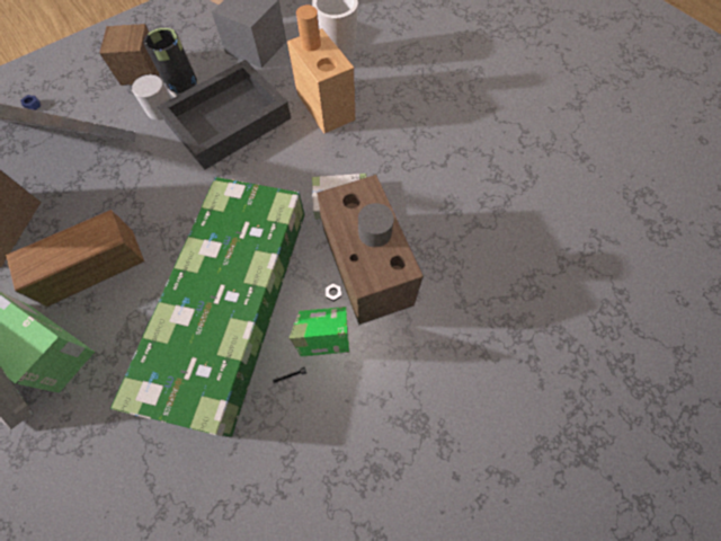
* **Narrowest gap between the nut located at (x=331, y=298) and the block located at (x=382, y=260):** 4 mm
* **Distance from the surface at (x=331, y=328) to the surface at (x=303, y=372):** 55 mm
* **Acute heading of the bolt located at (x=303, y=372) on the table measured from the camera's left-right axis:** 20°
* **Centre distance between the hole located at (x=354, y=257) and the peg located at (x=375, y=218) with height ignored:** 27 mm
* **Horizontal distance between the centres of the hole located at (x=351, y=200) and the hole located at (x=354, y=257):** 52 mm
